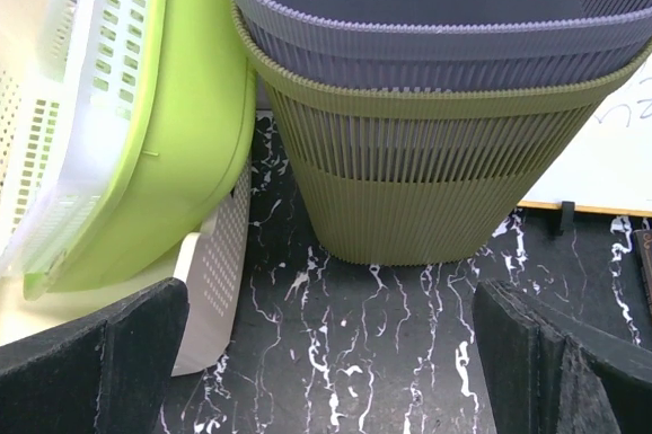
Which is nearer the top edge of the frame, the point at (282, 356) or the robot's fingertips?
The robot's fingertips.
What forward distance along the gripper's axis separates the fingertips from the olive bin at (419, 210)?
0.173 m.
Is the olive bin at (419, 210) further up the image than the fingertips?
Yes.
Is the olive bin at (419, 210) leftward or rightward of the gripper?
Right.
